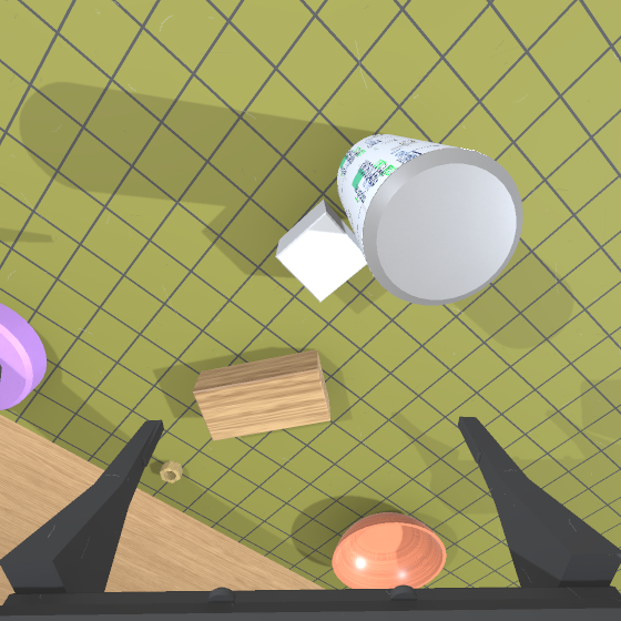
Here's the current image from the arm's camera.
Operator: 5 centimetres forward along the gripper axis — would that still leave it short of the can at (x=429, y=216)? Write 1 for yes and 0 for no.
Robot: 0
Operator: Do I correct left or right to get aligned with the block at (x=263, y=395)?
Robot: Left.
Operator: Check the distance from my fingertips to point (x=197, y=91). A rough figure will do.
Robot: 20 centimetres.
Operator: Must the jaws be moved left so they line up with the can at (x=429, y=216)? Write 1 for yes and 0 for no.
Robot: 0
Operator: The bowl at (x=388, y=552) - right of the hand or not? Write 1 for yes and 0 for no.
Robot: 1
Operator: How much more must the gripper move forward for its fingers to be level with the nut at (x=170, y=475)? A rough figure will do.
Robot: 15 centimetres.
